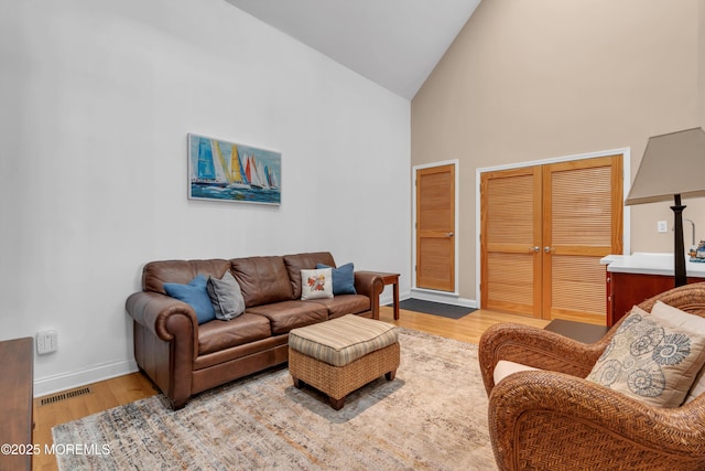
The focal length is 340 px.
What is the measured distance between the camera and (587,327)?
229 centimetres

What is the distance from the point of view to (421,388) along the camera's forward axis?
2.46m

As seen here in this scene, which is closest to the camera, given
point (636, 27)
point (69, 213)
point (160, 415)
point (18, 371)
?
point (18, 371)

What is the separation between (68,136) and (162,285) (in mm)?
1275

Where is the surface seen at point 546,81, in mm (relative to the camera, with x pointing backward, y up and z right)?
(-4215, 1928, 2431)

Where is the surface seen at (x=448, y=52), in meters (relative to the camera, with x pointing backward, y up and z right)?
(-5.06, 2.74, 1.45)

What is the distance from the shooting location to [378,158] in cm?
504

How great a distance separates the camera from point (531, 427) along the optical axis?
114cm

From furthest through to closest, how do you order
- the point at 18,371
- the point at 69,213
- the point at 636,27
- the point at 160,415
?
the point at 636,27, the point at 69,213, the point at 160,415, the point at 18,371

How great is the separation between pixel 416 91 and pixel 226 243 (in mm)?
3944

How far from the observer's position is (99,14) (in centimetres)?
261

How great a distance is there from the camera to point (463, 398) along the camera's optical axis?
2312 millimetres

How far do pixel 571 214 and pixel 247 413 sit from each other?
4.07m

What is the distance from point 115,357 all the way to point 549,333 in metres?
3.07

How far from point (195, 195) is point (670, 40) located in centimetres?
500

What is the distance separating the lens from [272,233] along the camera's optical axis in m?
3.74

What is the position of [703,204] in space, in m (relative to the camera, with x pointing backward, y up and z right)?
(-3.28, 0.30, 3.41)

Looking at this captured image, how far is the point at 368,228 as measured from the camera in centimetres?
488

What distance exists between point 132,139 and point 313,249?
7.09 feet

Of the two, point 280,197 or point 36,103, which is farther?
point 280,197

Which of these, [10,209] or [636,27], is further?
[636,27]

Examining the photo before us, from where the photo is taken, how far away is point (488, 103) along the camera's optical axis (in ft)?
15.4

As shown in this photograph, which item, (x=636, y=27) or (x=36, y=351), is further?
(x=636, y=27)
